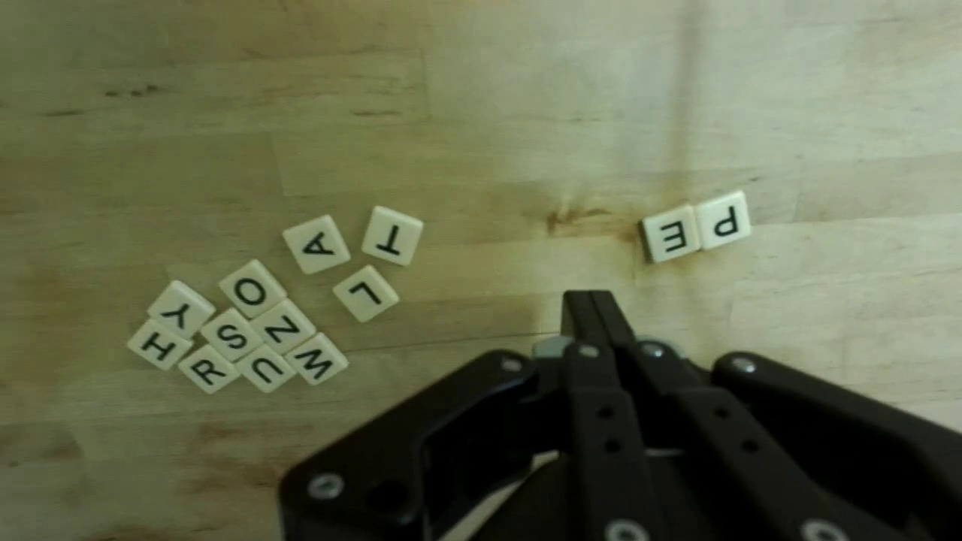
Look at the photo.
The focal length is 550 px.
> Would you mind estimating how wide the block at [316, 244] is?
Approximately 2.0 centimeters
